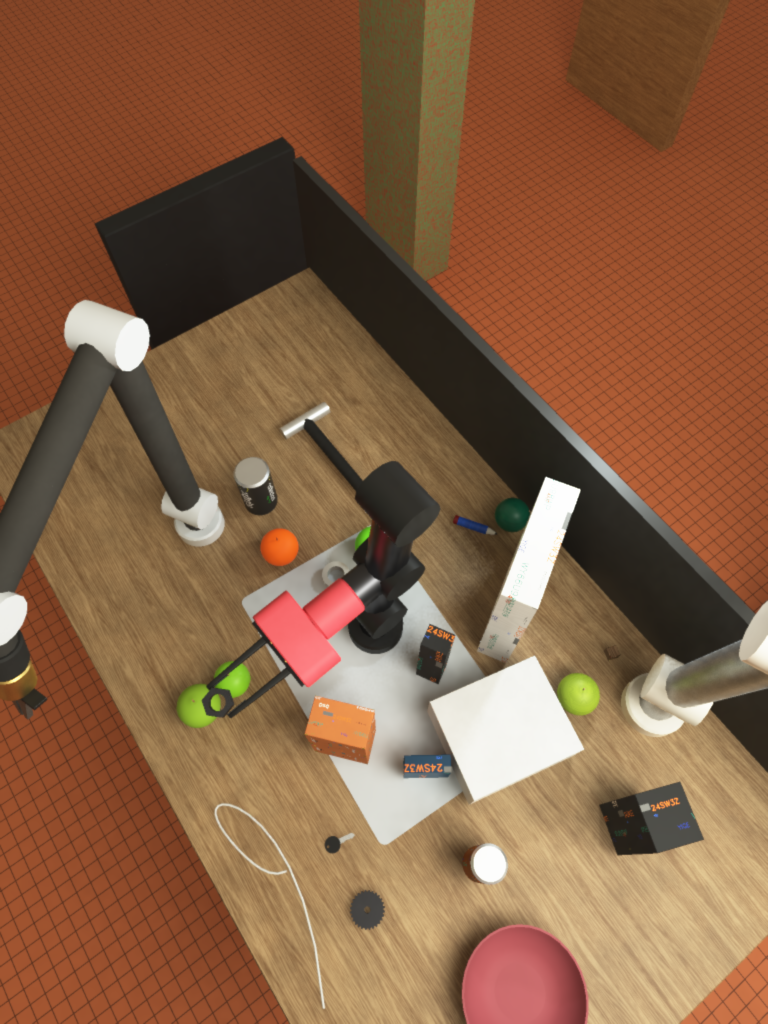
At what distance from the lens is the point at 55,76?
3.409m

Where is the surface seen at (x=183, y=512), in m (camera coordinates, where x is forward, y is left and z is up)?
(1.288, 0.360, -0.001)

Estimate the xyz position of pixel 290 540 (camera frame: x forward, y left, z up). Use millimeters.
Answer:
(1325, 173, -53)

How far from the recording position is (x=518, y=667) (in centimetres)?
119.3

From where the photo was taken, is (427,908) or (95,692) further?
(95,692)

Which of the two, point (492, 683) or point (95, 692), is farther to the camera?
point (95, 692)

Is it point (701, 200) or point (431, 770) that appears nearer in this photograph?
point (431, 770)

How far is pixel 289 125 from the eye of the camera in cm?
324.7

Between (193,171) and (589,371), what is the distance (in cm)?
191.2

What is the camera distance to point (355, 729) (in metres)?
1.057

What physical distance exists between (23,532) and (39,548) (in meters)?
0.553

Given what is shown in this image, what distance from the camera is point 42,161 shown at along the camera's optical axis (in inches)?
123.84

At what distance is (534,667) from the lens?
119.3 centimetres

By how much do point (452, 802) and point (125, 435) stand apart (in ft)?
3.164

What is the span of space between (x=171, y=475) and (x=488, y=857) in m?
0.759

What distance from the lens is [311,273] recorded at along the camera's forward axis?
1694 millimetres

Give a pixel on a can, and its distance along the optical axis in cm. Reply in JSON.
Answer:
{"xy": [485, 864], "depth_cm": 101.8}

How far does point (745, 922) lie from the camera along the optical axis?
1.102m
